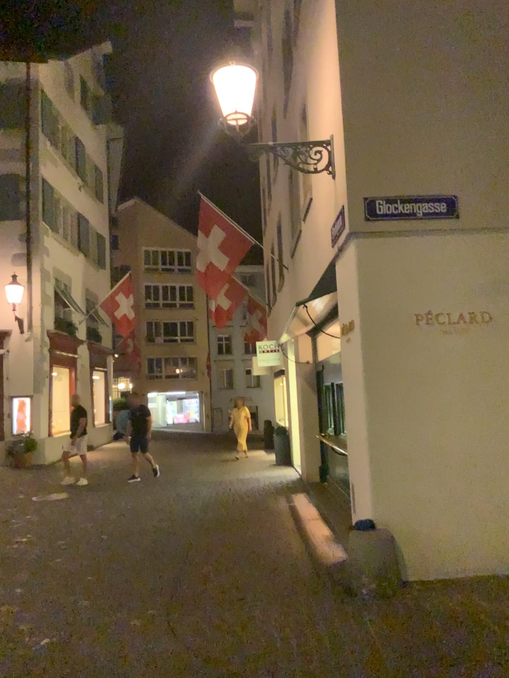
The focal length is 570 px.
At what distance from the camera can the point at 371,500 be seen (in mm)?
4965

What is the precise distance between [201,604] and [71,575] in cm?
127

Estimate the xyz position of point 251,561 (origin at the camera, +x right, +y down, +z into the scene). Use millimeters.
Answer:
(-14, 2022, 4973)

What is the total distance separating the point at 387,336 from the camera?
4957mm

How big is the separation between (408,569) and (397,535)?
32 cm

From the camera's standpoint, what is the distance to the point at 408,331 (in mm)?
4922

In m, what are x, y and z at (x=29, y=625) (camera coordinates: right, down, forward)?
(-1.59, 2.09, 4.02)

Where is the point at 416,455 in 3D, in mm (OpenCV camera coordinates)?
(1384, 1055, 4812)

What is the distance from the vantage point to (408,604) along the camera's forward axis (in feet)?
13.6

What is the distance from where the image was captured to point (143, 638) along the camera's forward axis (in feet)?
12.8

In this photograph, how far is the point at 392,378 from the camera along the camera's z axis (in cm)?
489

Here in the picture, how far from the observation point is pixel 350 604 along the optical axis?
4176mm

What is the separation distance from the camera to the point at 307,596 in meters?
4.31

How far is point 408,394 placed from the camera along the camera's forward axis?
15.9 ft
